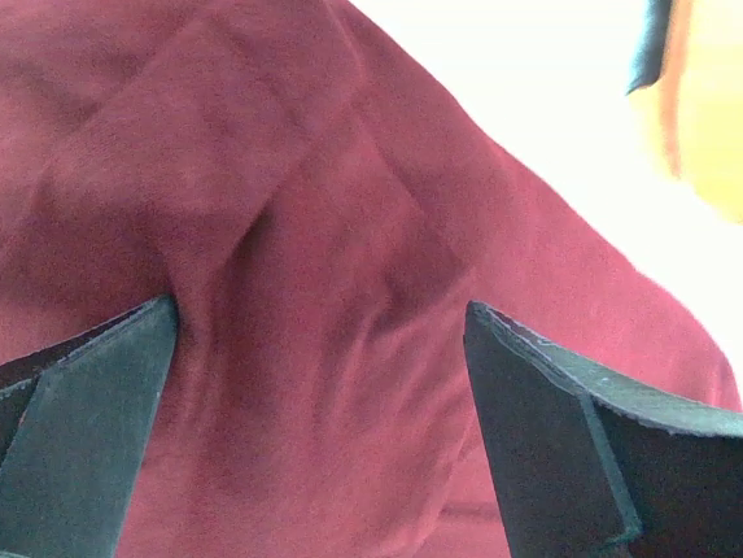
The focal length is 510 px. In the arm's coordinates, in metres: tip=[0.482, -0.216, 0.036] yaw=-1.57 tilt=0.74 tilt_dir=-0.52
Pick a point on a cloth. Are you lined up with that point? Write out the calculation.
Cloth: at (161, 116)
Where the gripper would land, going straight down: (299, 294)
Offset right in the picture ≈ -0.038 m
Offset up in the picture ≈ 0.055 m
Picture right, in the arm's axes = (cos(yaw), sin(yaw)) = (cos(-1.57), sin(-1.57)) = (0.001, -1.000)
Picture up, in the arm's axes = (-sin(yaw), cos(yaw)) = (1.000, 0.001)
Move = offset right × picture right + offset up × picture up = -0.038 × (0.001, -1.000) + 0.055 × (1.000, 0.001) = (0.055, 0.038) m
Target = tip + move = (0.482, -0.216) + (0.055, 0.038) = (0.537, -0.178) m
Length of the move = √(0.055² + 0.038²) = 0.067 m
Lined up (within 0.02 m)? 0.067 ≥ 0.02, so no
